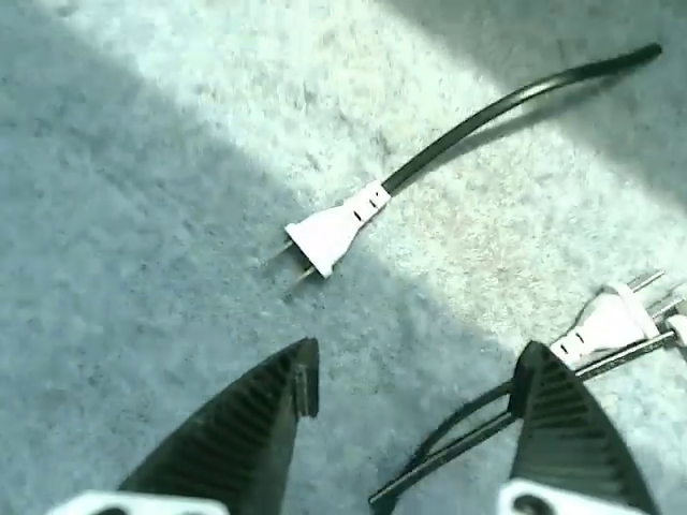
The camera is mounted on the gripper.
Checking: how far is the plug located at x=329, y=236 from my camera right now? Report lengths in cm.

About 17.9 cm.

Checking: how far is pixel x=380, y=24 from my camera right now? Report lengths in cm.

About 18.4 cm.

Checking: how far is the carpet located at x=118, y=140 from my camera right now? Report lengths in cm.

About 18.3 cm.

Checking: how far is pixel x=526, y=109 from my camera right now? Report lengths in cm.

About 18.7 cm.

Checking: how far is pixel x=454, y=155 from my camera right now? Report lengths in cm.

About 18.6 cm.

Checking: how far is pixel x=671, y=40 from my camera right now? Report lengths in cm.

About 18.8 cm.

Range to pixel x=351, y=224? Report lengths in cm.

About 18.5 cm.

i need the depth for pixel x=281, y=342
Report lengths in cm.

About 18.7 cm.

